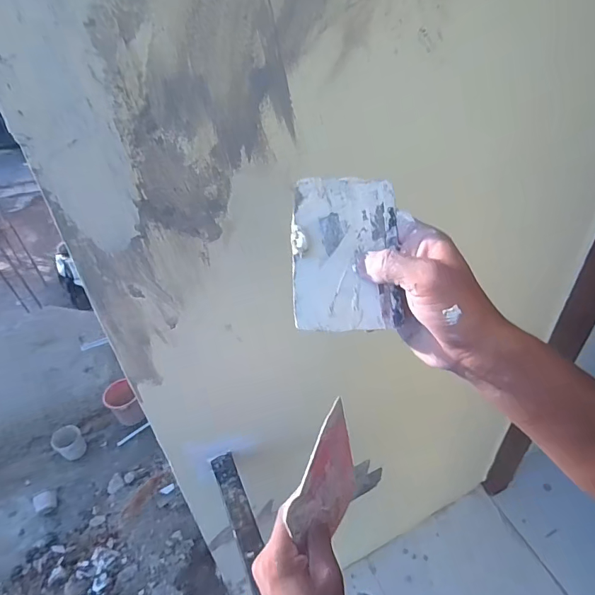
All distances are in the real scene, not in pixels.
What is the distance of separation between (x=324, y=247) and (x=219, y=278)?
8.50 inches

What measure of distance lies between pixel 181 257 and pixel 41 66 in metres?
0.20

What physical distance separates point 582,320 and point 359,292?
89.3 cm

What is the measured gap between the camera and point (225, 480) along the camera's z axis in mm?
654

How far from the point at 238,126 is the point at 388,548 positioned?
4.767ft

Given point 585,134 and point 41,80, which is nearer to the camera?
point 41,80

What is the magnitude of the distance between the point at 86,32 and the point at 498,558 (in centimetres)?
169.8

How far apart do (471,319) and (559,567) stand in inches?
59.48

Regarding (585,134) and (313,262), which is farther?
(585,134)

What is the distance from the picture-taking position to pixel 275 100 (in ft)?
1.32

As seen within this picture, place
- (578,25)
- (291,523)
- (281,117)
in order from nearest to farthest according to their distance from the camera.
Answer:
(291,523) → (281,117) → (578,25)

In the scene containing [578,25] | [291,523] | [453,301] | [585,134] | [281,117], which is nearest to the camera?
[453,301]

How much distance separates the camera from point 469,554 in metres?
1.35

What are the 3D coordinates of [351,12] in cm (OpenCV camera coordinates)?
(5.4, -27.2, 38.3)

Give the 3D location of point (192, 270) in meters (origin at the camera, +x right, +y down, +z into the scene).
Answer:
(-0.115, -0.031, 0.467)

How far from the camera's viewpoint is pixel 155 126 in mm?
371

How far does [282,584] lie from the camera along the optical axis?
14.07 inches

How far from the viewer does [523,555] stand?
1327mm

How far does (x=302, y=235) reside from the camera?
30.0 cm

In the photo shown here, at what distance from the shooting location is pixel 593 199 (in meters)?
0.79

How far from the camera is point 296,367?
2.127 ft

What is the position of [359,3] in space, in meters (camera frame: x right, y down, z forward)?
(0.061, -0.280, 0.381)

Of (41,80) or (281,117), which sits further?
(281,117)
